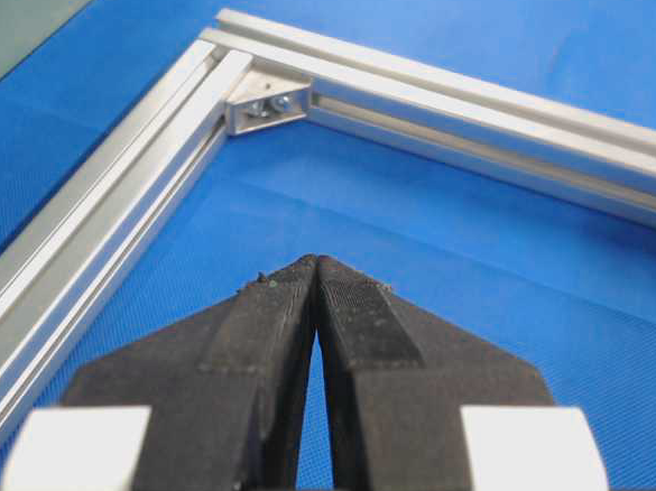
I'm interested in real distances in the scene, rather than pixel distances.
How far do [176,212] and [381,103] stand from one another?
0.348ft

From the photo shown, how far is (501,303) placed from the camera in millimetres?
279

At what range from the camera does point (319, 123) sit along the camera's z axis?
0.34 m

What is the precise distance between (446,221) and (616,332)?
0.08m

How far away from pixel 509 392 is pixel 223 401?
1.12 inches

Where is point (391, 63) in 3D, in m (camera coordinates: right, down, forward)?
(0.030, -0.086, 0.337)

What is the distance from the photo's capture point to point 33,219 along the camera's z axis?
0.29 m

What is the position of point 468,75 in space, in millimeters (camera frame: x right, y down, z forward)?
(74, -90, 380)

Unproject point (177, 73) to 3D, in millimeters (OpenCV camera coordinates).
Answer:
(-71, -82, 336)

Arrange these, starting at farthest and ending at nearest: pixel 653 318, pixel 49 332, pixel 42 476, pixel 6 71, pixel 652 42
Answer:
pixel 652 42 > pixel 6 71 > pixel 653 318 > pixel 49 332 > pixel 42 476

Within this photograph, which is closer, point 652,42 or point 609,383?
point 609,383

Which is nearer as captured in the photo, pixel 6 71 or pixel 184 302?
pixel 184 302

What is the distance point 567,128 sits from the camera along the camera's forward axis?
0.31 metres

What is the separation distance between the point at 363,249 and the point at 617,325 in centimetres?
10.2

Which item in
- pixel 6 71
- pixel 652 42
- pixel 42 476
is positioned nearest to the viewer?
pixel 42 476

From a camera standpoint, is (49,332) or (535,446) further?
(49,332)

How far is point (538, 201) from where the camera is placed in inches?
12.53

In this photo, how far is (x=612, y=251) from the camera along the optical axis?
0.989ft

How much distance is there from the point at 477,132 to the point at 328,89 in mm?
72

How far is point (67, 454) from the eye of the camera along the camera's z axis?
64mm

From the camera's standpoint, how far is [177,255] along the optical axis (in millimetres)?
284

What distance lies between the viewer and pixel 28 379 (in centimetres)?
23.7

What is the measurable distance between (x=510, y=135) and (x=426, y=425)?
0.26m
